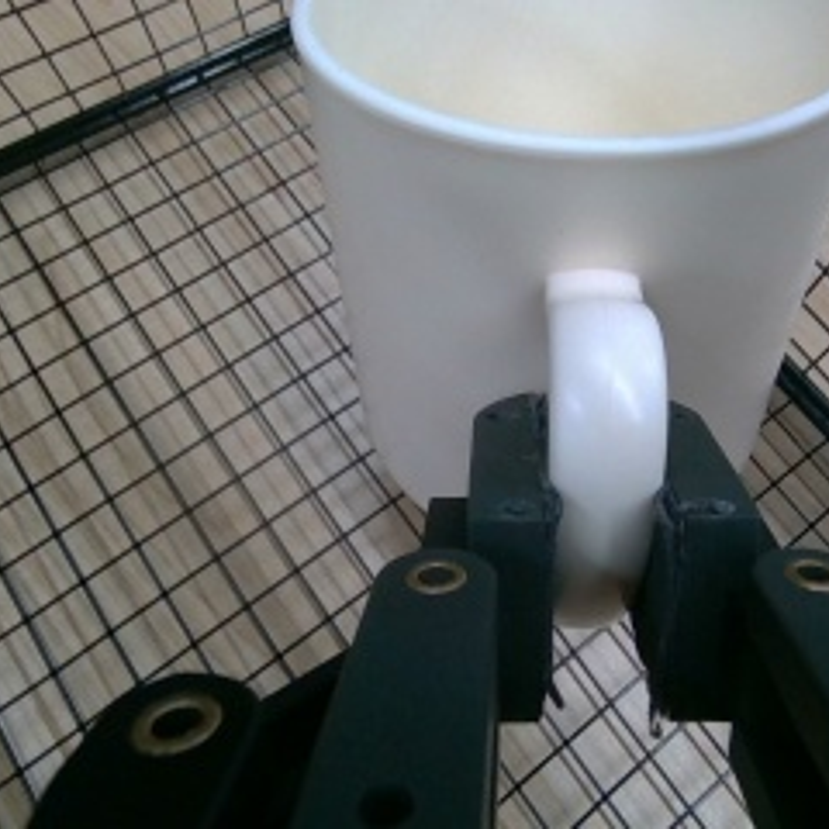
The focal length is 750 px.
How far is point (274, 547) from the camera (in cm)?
17.1
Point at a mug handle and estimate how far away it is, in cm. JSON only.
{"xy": [609, 378], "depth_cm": 7.8}
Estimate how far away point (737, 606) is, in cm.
7.6
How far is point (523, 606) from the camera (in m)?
0.077
